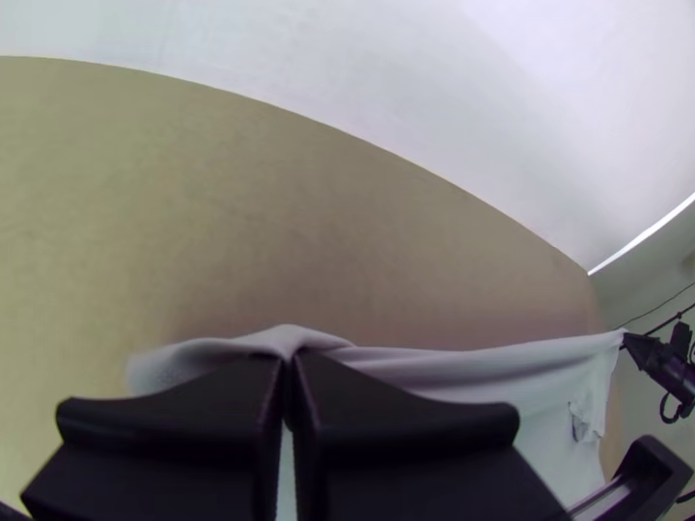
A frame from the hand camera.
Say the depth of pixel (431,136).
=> around 386 millimetres
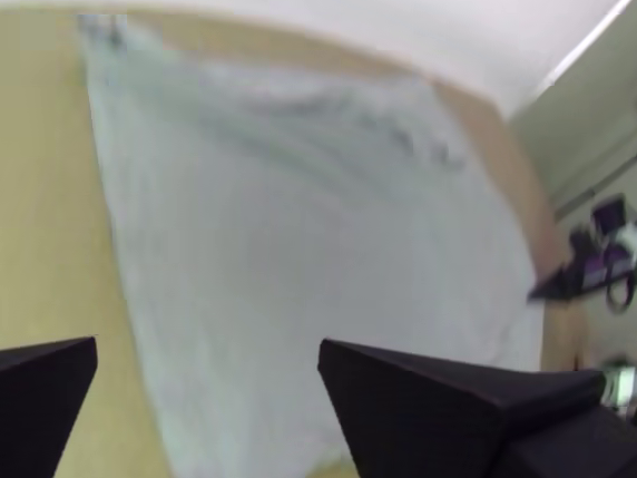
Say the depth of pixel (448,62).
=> around 788 millimetres
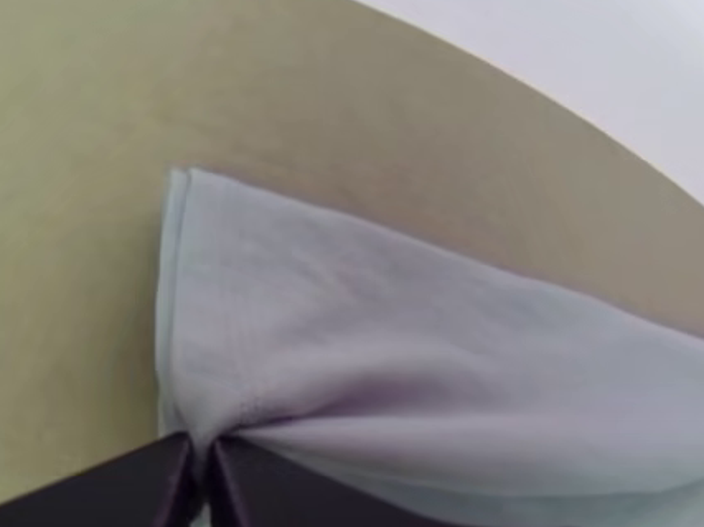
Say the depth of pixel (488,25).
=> around 359 millimetres
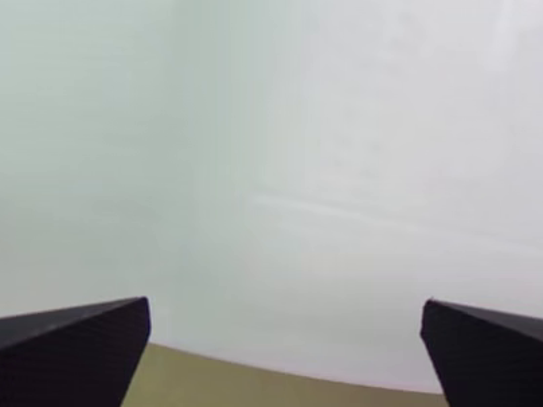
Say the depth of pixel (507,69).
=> around 456 millimetres
